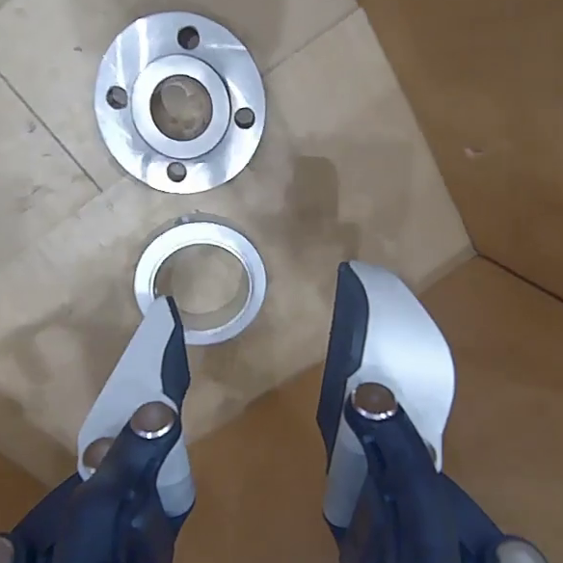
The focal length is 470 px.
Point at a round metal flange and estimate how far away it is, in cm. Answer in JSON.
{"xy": [176, 46], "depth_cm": 14.9}
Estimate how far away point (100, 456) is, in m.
0.08
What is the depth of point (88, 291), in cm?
18.3
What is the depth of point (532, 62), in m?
0.10
